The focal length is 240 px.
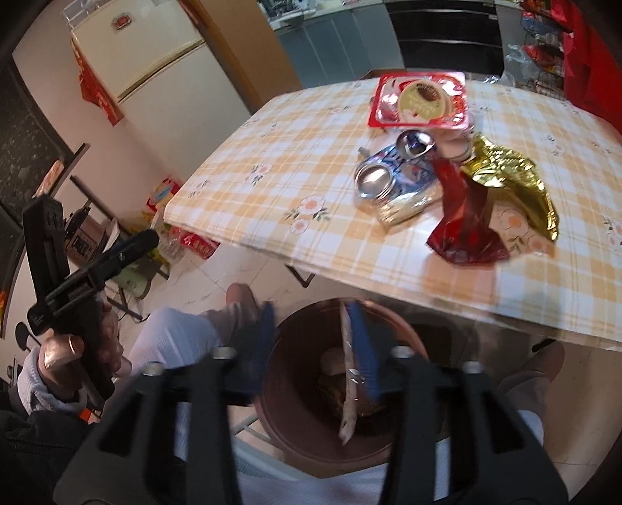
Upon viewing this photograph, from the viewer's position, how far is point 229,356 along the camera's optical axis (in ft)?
0.254

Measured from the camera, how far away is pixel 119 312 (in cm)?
127.5

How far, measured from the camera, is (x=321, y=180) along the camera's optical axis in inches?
13.96

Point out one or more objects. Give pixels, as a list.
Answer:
- thin clear wrapper [347, 388]

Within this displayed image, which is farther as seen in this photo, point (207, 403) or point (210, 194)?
point (210, 194)

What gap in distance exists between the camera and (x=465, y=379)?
61 mm

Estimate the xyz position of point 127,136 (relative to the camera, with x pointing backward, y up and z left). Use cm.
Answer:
(-101.2, 68.4, 111.8)

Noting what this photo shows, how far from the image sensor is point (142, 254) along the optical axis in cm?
16.5

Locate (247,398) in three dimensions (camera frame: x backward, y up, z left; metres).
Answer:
(-0.067, -0.051, 0.021)

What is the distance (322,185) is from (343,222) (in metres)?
0.084

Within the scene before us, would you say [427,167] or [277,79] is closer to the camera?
[427,167]

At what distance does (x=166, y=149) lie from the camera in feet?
2.681

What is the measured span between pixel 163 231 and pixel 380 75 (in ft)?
7.132

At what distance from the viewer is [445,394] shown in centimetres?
6.4

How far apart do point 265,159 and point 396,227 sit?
32.2cm

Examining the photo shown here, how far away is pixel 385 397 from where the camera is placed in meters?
0.065

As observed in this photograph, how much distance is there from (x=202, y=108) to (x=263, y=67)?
1.251 ft

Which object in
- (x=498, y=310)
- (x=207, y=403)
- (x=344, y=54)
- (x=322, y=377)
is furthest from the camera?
(x=344, y=54)
